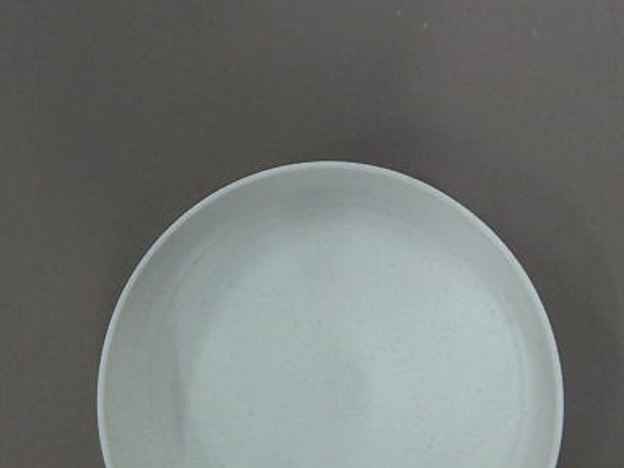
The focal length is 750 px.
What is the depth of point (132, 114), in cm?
37.2
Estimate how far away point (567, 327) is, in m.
0.344
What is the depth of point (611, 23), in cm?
36.1
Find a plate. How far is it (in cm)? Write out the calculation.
Location: (333, 371)
Opposite edges: (99, 362), (559, 362)
Span in the image = 559 - 99 = 460 px
True span ≈ 19.8 cm
Depth = focal length · true span / span in the image = 750 · 19.8 / 460 = 32.3 cm
